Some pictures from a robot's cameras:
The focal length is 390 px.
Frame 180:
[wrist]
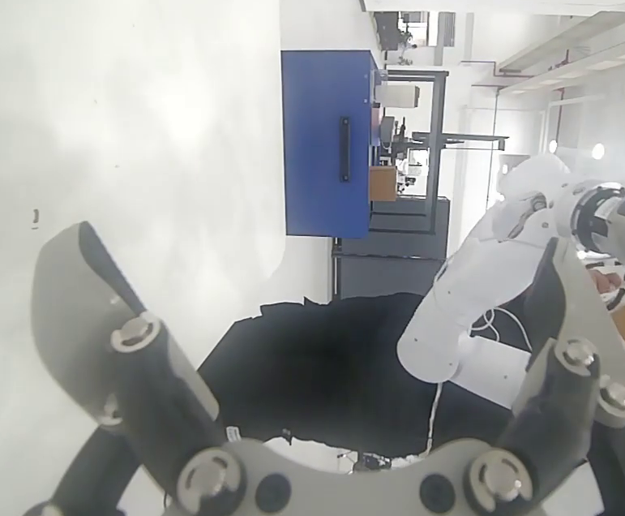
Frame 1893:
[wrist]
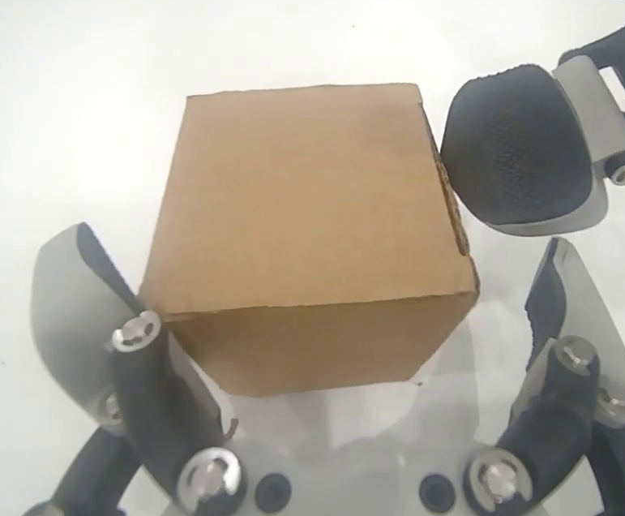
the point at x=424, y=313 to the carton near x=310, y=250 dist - 1.3 inches
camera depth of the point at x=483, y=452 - 2.4 inches
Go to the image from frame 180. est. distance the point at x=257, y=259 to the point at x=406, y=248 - 171.6 inches
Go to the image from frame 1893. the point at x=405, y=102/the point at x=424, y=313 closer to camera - The point at x=424, y=313
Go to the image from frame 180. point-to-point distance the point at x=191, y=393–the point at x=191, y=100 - 14.8 inches
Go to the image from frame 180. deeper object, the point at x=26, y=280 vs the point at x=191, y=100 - The point at x=191, y=100
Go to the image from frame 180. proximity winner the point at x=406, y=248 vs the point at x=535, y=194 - The point at x=535, y=194
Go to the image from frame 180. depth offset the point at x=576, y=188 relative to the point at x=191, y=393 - 10.7 inches
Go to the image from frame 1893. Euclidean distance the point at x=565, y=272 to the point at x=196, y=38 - 11.4 inches
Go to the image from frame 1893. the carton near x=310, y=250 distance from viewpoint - 3.9 inches
